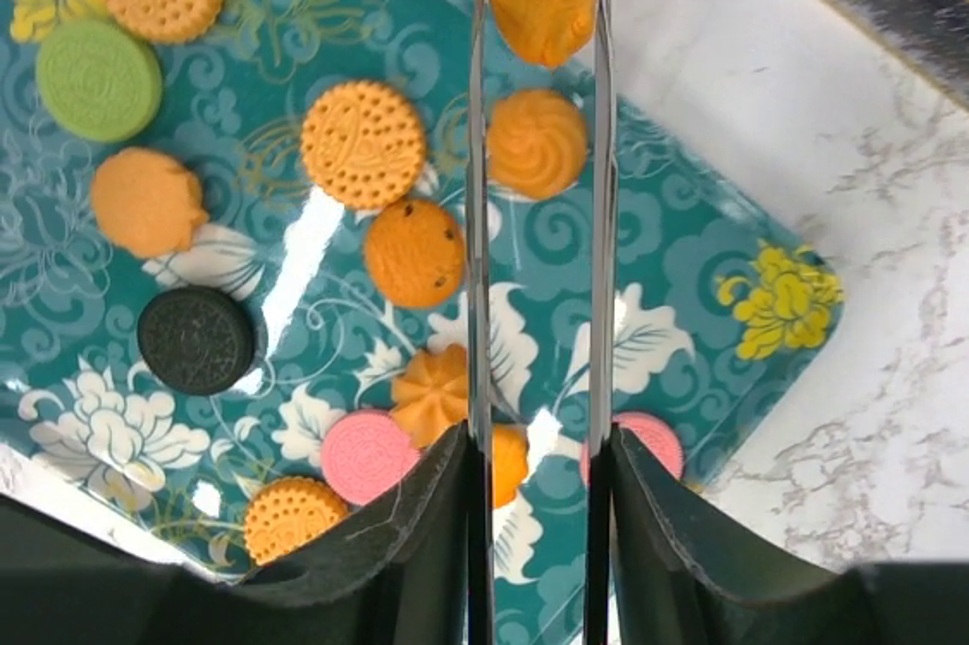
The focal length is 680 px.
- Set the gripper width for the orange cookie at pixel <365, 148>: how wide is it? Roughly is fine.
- Roughly 5 centimeters.
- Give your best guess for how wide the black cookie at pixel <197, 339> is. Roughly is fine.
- Roughly 5 centimeters.
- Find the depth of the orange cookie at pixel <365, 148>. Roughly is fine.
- Roughly 26 centimeters.
